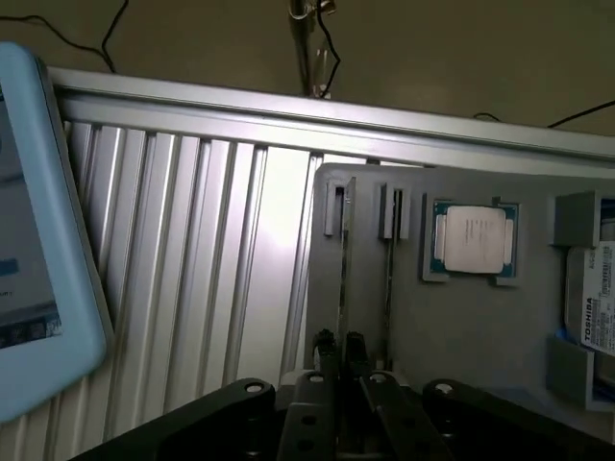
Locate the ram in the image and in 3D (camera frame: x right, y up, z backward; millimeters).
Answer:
(342, 274), at (24, -26, -252)

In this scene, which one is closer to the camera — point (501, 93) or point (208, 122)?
point (208, 122)

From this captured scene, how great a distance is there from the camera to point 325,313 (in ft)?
0.829

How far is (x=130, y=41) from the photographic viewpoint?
1146mm

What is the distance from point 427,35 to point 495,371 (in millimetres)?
1159

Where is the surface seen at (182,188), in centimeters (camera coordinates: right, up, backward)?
(-8.7, 3.2, -26.4)

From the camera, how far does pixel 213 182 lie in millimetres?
263

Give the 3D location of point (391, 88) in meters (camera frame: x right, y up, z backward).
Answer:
(0.255, 0.440, -1.134)

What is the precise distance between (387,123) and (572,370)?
191mm

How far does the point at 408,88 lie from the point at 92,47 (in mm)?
974

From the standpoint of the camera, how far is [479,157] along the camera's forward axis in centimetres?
25.9

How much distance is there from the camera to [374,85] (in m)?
1.135

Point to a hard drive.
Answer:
(593, 299)

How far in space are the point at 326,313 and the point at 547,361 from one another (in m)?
0.148

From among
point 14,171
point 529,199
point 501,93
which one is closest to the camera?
point 14,171

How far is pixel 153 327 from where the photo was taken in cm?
26.1

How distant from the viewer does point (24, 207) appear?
0.225 m

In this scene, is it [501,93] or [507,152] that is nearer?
[507,152]

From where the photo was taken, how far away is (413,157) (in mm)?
260

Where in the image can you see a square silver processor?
[473, 239]
